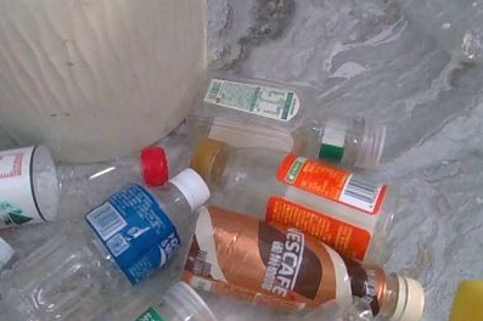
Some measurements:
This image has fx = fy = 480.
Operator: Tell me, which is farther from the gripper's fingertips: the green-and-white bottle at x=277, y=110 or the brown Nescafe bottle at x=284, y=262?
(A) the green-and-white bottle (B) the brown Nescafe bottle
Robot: A
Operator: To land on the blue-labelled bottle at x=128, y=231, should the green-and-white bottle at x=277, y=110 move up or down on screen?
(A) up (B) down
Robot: B
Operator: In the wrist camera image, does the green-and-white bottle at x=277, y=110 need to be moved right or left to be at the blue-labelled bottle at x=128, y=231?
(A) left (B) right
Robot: A
